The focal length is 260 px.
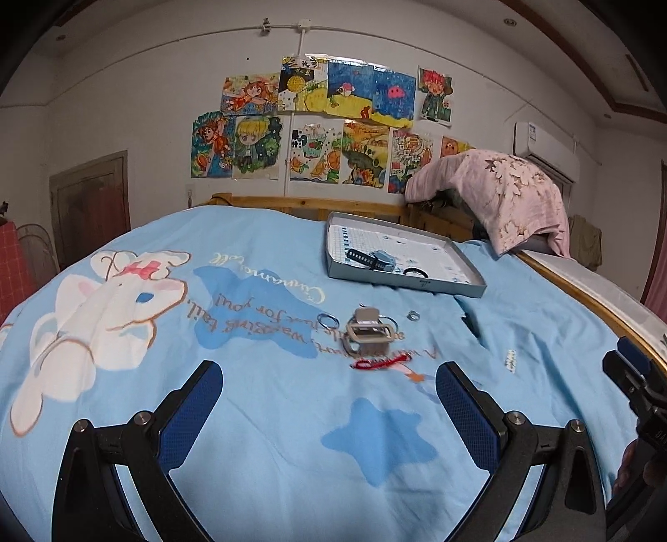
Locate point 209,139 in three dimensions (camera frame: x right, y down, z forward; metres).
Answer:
(-0.648, -0.813, 1.088)

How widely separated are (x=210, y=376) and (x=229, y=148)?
1.39 meters

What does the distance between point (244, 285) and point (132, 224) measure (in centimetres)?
146.6

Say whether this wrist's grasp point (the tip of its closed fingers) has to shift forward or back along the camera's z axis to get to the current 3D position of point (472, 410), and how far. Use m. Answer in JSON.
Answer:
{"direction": "back", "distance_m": 0.058}

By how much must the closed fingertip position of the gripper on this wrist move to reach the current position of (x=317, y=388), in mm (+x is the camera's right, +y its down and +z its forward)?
(-12, 58, 104)

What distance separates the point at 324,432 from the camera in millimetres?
190

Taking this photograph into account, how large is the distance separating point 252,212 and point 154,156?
1.15 meters

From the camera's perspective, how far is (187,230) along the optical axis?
1.445 ft

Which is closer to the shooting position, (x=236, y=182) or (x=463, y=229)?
(x=463, y=229)

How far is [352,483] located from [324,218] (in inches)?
51.15

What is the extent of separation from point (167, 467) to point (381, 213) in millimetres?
1423

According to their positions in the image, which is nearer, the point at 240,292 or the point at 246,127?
the point at 240,292

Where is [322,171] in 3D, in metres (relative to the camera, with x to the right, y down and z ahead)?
(-0.041, -0.632, 1.259)

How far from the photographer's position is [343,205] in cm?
131.3

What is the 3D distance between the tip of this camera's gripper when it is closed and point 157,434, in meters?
0.09

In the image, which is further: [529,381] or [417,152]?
[417,152]

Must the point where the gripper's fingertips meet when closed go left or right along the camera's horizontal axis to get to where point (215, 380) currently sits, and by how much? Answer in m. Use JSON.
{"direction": "left", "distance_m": 0.050}

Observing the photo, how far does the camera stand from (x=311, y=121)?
1126mm

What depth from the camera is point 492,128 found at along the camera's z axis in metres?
1.19

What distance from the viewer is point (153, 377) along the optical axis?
0.563ft

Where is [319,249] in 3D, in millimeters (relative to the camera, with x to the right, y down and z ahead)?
(-21, -85, 520)

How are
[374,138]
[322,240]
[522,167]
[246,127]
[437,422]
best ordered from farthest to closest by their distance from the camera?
1. [374,138]
2. [246,127]
3. [522,167]
4. [322,240]
5. [437,422]

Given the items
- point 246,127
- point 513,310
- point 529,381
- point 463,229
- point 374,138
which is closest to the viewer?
point 529,381

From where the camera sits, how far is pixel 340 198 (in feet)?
4.38

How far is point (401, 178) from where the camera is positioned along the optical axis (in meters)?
1.31

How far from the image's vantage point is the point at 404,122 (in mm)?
1166

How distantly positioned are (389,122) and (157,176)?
4.389ft
